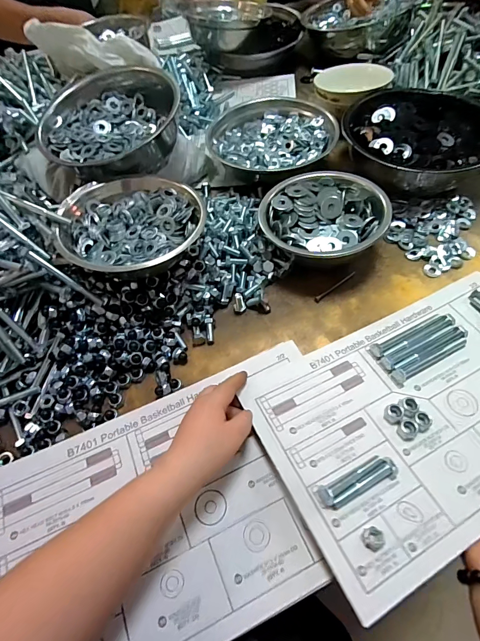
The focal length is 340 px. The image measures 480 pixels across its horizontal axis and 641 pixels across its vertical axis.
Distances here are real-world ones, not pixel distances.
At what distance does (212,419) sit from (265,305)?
7.73 inches

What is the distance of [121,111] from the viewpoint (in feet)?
1.845

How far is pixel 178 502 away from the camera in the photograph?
27.6 centimetres

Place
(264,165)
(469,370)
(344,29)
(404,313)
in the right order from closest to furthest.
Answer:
(469,370)
(404,313)
(264,165)
(344,29)

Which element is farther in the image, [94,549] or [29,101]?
[29,101]

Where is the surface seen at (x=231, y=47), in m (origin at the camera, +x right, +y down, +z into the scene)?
(-0.021, -0.633, 0.798)

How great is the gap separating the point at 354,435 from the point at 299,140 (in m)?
0.507

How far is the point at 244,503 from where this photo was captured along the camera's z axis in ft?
1.110

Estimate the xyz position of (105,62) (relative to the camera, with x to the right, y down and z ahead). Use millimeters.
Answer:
(-220, -421, 562)

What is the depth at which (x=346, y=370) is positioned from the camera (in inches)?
15.86

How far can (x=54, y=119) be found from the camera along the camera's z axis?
550 mm

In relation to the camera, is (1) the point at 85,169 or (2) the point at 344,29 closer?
(1) the point at 85,169

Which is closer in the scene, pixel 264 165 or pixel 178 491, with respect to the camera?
pixel 178 491

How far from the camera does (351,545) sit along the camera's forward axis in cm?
29.9

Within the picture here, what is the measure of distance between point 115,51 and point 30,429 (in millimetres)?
581

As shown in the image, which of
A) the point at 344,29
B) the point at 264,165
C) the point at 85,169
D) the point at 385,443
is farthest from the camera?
the point at 344,29

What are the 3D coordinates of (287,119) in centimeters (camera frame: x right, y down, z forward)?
(9.0, -38.0, 65.0)

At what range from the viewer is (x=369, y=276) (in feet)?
1.619

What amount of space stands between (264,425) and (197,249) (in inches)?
10.02

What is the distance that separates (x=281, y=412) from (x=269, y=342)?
0.105m

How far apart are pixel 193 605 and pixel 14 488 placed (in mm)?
213

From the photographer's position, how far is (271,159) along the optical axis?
0.585 m

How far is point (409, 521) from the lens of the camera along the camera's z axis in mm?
311
